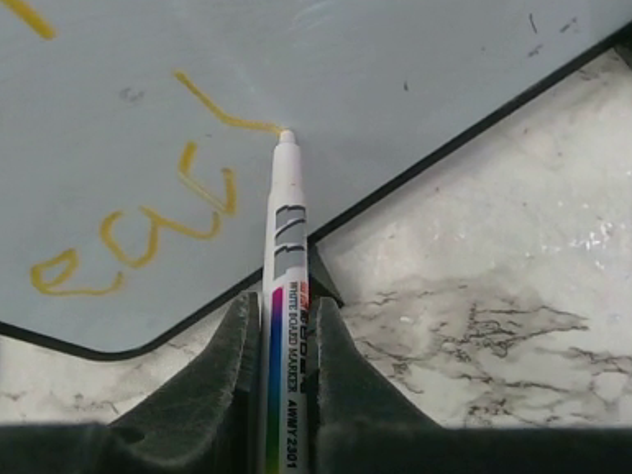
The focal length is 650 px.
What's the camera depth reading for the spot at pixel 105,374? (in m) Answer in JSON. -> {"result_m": 0.290}
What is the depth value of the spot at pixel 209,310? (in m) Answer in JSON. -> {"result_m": 0.254}
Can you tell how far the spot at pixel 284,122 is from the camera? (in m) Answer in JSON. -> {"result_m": 0.188}
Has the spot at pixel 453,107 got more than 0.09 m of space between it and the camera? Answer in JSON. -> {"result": true}
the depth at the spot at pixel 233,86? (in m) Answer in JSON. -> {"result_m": 0.172}
